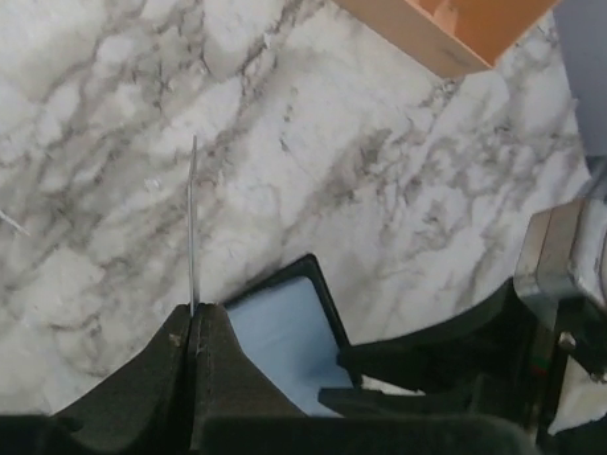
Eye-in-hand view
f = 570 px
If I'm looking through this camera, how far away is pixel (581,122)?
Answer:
Pixel (581,122) sits about 71.6 centimetres away.
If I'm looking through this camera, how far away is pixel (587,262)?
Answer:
Pixel (587,262) sits about 19.4 centimetres away.
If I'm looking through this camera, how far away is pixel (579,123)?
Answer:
Pixel (579,123) sits about 71.8 centimetres away.
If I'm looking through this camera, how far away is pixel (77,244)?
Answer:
Pixel (77,244) sits about 27.4 centimetres away.
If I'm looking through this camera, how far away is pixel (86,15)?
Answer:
Pixel (86,15) sits about 27.5 centimetres away.
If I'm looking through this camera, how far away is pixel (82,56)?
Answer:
Pixel (82,56) sits about 27.4 centimetres away.
